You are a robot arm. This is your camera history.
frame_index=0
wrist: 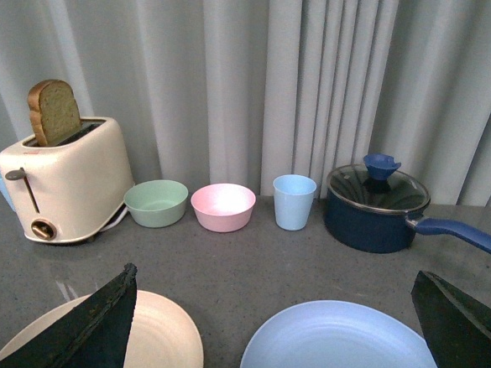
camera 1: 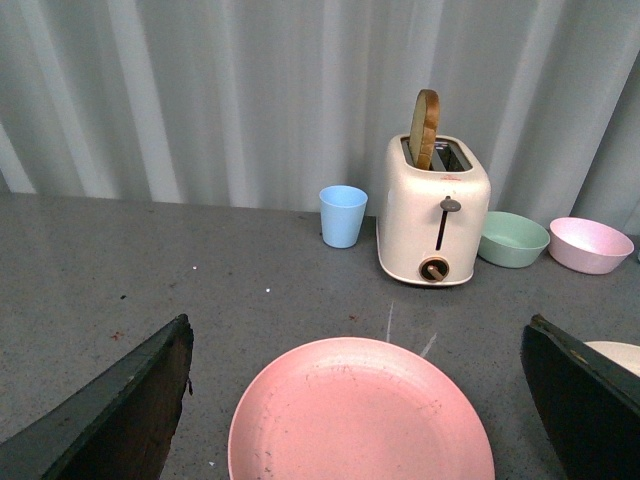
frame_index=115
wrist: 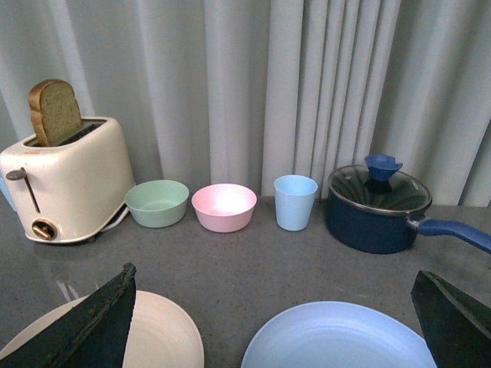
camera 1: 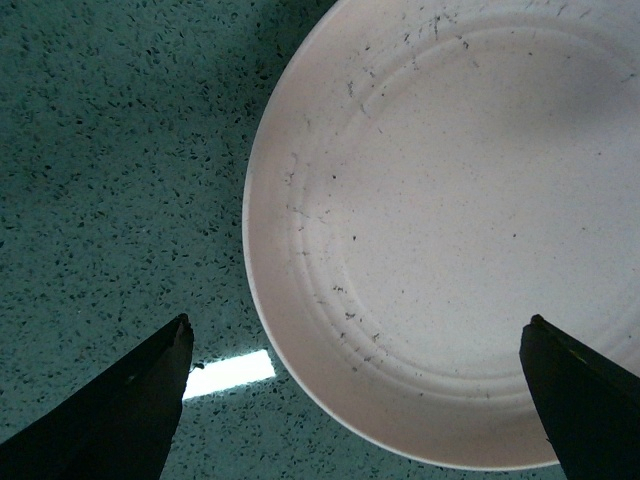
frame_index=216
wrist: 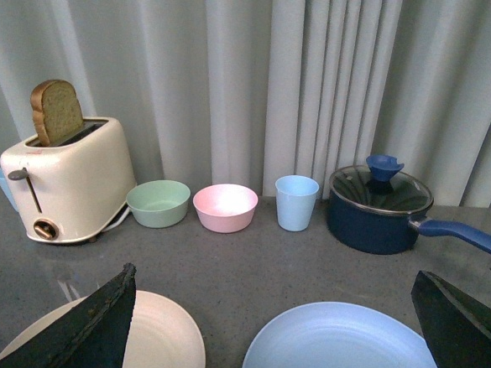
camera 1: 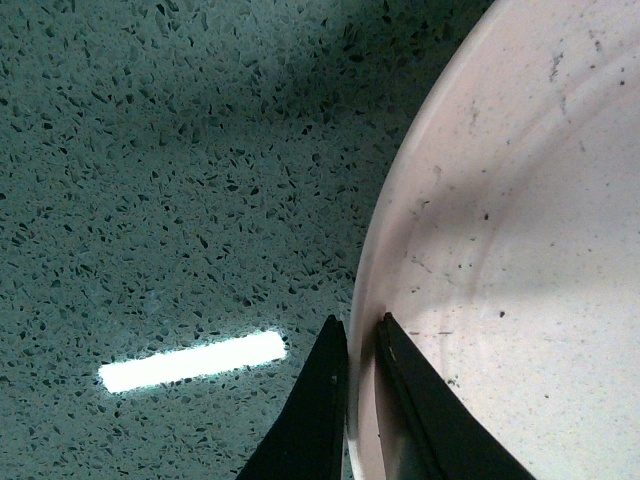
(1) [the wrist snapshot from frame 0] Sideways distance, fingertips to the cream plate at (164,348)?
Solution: Left 10.0 centimetres
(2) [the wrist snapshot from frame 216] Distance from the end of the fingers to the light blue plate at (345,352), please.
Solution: 33.9 centimetres
